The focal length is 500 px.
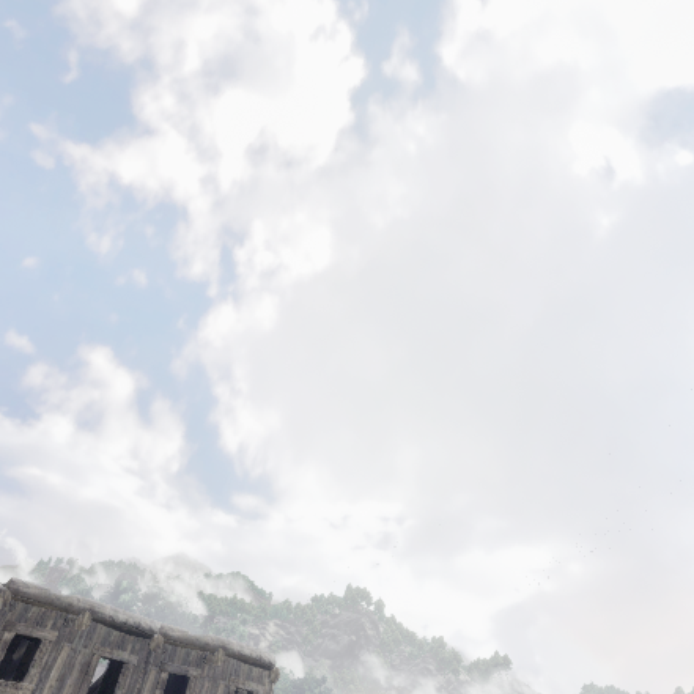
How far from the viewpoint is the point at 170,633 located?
16053 millimetres

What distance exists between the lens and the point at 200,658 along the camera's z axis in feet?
53.9

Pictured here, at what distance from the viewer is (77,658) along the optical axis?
46.8 feet

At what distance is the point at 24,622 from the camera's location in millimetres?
13698

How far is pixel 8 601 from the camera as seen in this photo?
13562 mm

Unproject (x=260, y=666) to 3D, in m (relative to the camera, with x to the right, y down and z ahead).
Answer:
(-2.83, 10.24, 17.65)

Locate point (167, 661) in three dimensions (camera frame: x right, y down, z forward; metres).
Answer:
(-5.24, 9.01, 15.77)

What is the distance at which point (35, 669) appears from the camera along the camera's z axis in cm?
1349

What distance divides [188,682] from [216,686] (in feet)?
3.22

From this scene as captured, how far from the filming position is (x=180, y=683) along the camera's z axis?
1769 cm

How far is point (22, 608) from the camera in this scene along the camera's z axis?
1378 cm

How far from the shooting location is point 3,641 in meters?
13.2

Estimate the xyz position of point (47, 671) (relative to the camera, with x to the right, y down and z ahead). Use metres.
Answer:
(-7.56, 8.04, 13.70)
